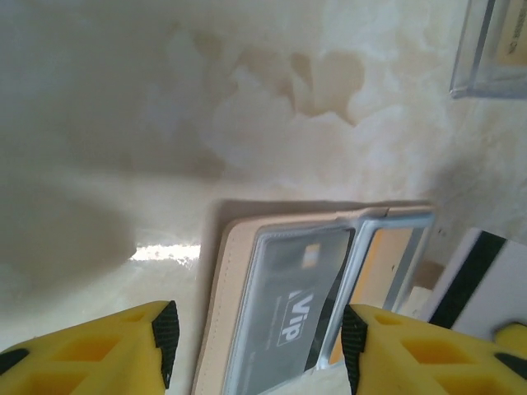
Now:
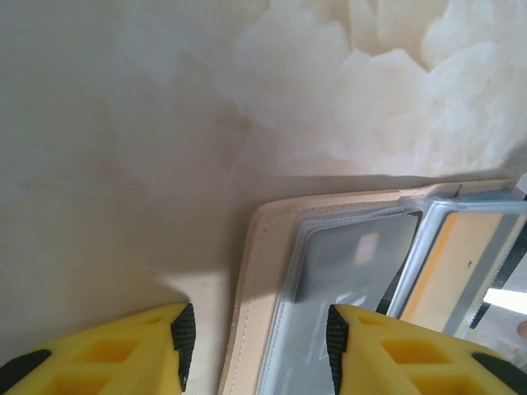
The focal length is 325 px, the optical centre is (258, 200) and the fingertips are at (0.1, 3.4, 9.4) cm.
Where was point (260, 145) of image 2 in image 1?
[231, 178]
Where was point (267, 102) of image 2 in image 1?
[236, 149]
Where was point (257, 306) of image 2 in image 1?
[228, 298]
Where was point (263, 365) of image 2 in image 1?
[232, 348]
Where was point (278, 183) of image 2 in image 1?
[244, 205]
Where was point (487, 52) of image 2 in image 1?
[398, 112]
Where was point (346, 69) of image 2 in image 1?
[292, 126]
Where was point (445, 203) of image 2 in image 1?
[373, 222]
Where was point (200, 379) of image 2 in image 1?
[180, 361]
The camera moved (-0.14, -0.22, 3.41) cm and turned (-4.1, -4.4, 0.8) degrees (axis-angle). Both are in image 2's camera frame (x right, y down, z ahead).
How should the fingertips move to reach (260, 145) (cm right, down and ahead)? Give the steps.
In image 1: (231, 178)
Lens distortion: small
With the camera's turn undone = (231, 178) rotated by (4.1, 4.4, -0.8) degrees = (255, 155)
Parallax in y = 155 − 145 = 10 px
Pixels from centre = 155 − 200 = -45 px
Depth = (focal length × move down − pixels from centre × move ahead) / parallax = (325 × (-0.22) − (-45) × 3.41) / 10 = (-71.5 − (-153.45)) / 10 = 81.95 / 10 = 8.2 cm
Right of the camera = (x − centre x) × depth / focal length = (260 − 258) × 8.2 / 325 = 0.1 cm
Down from the camera = (y − centre y) × depth / focal length = (145 − 200) × 8.2 / 325 = -1.4 cm
From the fingertips = (right, down, depth) − fingertips = (0.1, -1.4, 8.2) − (0.1, 3.4, 9.4) = (0.0, -4.8, -1.2) cm
Between the fingers? no
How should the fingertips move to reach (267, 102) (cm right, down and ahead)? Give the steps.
In image 1: (236, 149)
Lens distortion: small
With the camera's turn undone = (236, 149) rotated by (4.1, 4.4, -0.8) degrees = (260, 125)
Parallax in y = 125 − 102 = 23 px
Pixels from centre = 125 − 200 = -75 px
Depth = (focal length × move down − pixels from centre × move ahead) / parallax = (325 × (-0.22) − (-75) × 3.41) / 23 = (-71.5 − (-255.75)) / 23 = 184.25 / 23 = 8.0 cm
Right of the camera = (x − centre x) × depth / focal length = (267 − 258) × 8.0 / 325 = 0.2 cm
Down from the camera = (y − centre y) × depth / focal length = (102 − 200) × 8.0 / 325 = -2.4 cm
From the fingertips = (right, down, depth) − fingertips = (0.2, -2.4, 8.0) − (0.1, 3.4, 9.4) = (0.1, -5.8, -1.4) cm
Between the fingers? no
